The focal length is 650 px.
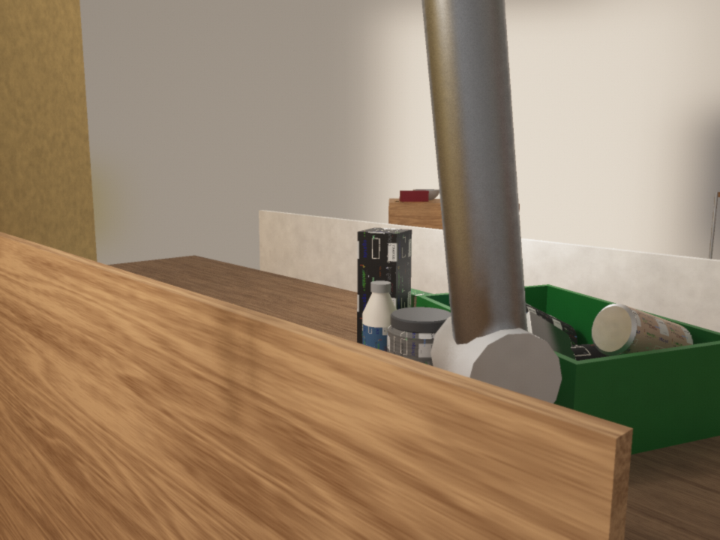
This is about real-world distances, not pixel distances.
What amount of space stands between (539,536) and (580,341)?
709 millimetres

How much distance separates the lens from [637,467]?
72.7cm

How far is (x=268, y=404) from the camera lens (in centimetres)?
61.3

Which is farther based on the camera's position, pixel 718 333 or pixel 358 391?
pixel 718 333

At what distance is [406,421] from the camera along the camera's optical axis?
478mm

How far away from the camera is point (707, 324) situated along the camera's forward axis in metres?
1.31

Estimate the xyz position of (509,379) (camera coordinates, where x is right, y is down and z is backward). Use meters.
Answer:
(0.145, 0.107, -0.633)

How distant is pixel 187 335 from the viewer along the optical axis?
720 mm

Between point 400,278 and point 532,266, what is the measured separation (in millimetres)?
603

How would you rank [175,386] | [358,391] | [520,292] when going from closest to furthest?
[358,391] → [520,292] → [175,386]

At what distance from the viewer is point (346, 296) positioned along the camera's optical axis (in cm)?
160.6

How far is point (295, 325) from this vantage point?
0.60m

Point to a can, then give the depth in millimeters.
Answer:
[634,331], 781 millimeters

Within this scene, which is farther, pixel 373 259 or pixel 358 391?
pixel 373 259

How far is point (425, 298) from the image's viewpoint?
1.03 meters

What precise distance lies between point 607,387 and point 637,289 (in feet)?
2.48

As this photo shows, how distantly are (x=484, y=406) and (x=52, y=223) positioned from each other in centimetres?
510.3

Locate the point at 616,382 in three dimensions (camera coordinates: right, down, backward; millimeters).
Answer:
(287, 126, -731)
